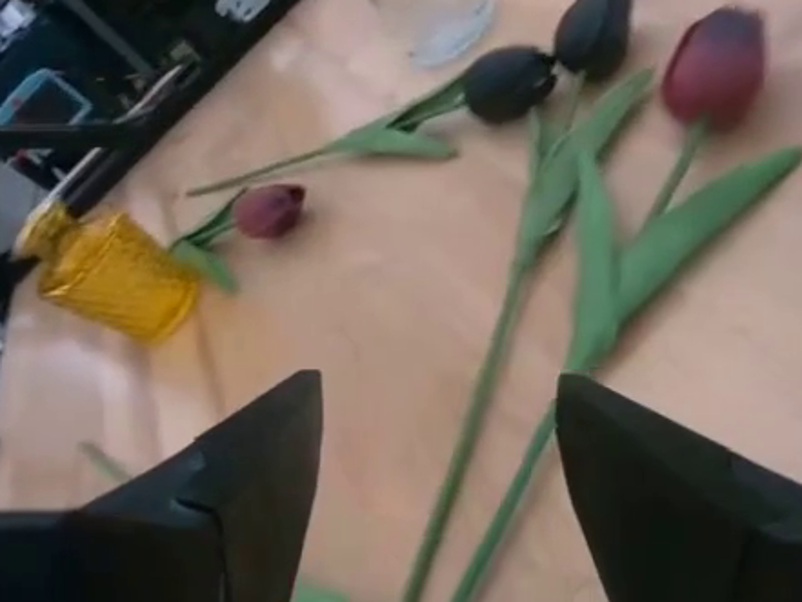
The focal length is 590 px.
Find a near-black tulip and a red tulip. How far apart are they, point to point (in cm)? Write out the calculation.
Near-black tulip: pixel (593, 26), depth ≈ 25.9 cm
Red tulip: pixel (715, 73), depth ≈ 20.9 cm
Offset in the image plane ≈ 4.7 cm
Depth offset = 25.9 − 20.9 = 5.0 cm
Distance = √(offset in the image plane² + depth offset²) = √(4.7² + 5.0²) = 6.9 cm
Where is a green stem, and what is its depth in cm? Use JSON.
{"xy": [497, 351], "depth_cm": 22.8}
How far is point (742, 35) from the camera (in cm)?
20.8
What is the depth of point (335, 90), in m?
0.44
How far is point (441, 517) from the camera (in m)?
0.20
